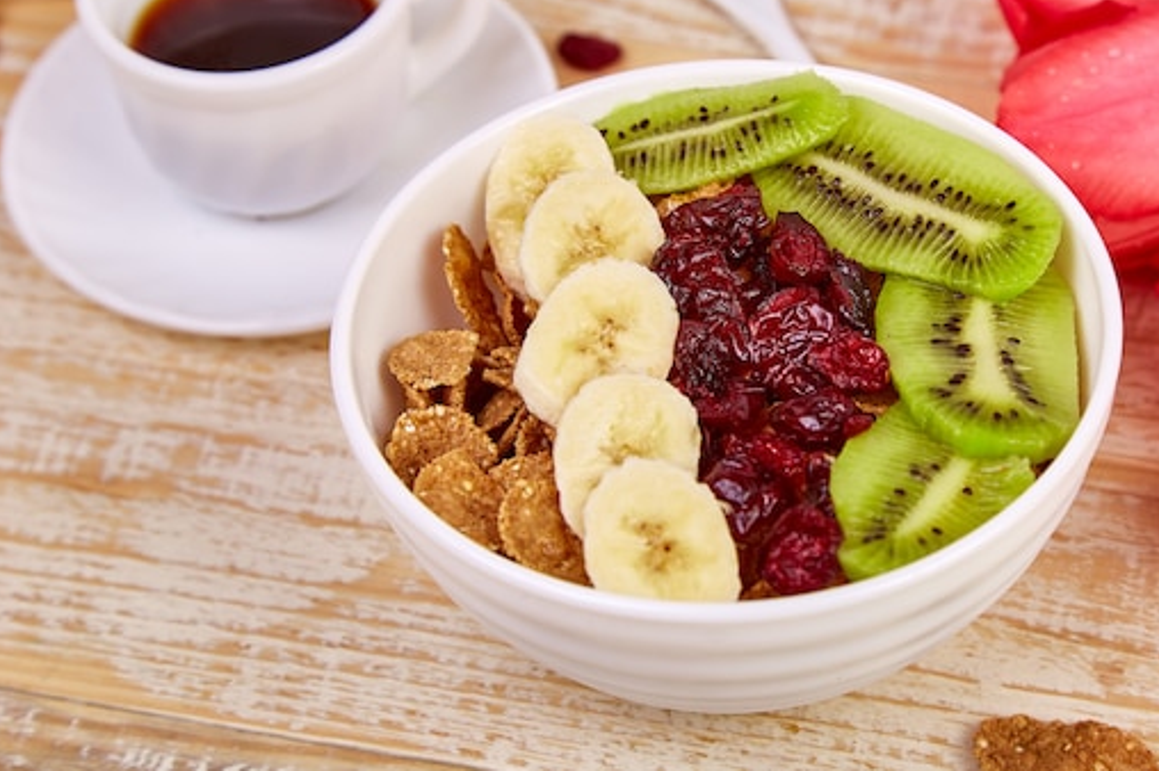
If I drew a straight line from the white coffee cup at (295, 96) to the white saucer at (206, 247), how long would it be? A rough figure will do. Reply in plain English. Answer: They're about 5 centimeters apart.
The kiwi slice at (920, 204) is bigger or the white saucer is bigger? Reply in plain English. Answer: The white saucer, in real size.
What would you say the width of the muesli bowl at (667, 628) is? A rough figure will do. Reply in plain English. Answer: Somewhere near 13 centimeters.
